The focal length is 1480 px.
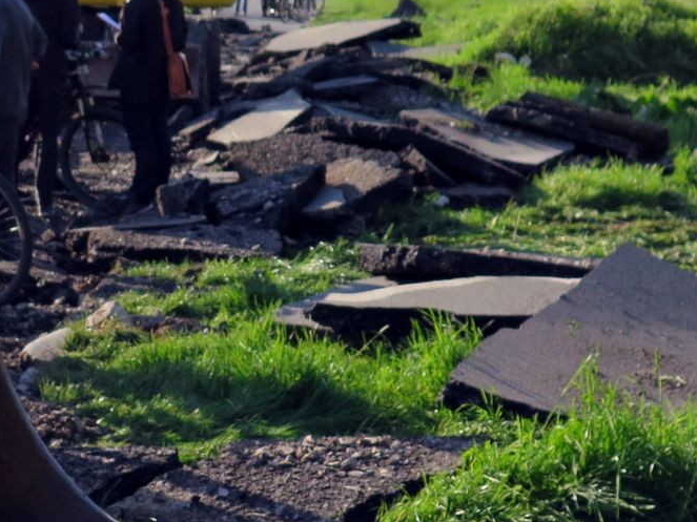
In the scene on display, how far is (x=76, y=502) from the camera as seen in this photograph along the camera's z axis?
13.4 feet

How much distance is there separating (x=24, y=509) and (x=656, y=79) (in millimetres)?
15816

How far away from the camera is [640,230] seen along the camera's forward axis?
434 inches

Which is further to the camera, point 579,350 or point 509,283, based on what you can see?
point 509,283

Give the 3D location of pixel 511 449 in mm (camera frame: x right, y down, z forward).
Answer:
(546, 633, 5118)

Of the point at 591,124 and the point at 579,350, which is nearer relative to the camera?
the point at 579,350

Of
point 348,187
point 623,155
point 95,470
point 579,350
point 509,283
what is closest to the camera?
point 95,470

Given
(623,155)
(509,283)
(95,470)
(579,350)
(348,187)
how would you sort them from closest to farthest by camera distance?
(95,470) < (579,350) < (509,283) < (348,187) < (623,155)

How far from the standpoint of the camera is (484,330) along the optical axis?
23.6 ft

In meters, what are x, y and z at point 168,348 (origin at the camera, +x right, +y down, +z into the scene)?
(-0.87, 0.42, 7.13)

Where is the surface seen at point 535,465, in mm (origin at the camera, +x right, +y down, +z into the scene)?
(614, 676, 5020)

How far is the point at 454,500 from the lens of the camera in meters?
4.90

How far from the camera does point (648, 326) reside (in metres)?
6.73

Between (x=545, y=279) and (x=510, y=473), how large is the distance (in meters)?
2.88

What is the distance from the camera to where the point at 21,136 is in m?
11.0

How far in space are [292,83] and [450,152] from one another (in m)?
4.96

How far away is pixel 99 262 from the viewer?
9.75 m

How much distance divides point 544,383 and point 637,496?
4.18 ft

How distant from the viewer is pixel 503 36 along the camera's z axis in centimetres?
2010

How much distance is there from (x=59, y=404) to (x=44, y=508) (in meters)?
2.43

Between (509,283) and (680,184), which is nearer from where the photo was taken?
(509,283)

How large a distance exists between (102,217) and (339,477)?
645 cm

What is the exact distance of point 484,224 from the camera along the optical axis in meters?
11.0
